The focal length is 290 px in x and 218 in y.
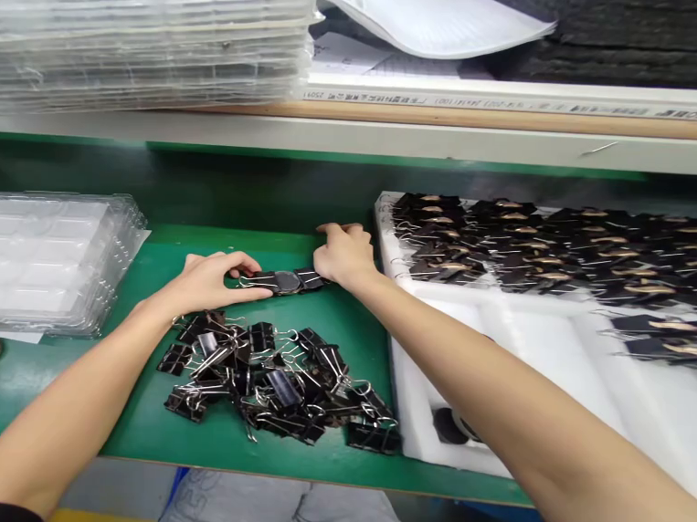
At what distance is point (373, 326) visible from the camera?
39.5 cm

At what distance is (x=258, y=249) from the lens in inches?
17.17

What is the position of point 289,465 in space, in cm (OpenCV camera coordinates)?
(-4.8, 25.5, 25.2)

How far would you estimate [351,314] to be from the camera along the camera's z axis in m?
0.397

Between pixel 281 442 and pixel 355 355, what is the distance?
14.7 centimetres

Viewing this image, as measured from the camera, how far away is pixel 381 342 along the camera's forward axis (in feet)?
1.266

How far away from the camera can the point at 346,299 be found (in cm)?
40.8

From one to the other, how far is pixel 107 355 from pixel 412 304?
0.298 m

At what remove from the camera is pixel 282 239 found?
465mm

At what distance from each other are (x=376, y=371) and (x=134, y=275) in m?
0.340

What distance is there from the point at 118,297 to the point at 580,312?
560mm

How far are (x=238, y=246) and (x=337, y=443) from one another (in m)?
0.341

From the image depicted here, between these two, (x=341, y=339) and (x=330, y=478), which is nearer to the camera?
(x=330, y=478)

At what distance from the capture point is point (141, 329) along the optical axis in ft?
0.732

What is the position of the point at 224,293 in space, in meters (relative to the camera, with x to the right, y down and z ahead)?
(-0.133, 0.048, 0.305)

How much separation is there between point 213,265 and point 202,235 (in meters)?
0.145

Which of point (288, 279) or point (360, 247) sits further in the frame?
point (360, 247)

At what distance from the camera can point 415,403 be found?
307 mm

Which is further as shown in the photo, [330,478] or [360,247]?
[360,247]

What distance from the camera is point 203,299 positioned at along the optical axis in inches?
11.13

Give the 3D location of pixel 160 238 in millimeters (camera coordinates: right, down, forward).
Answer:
(-269, -51, 373)
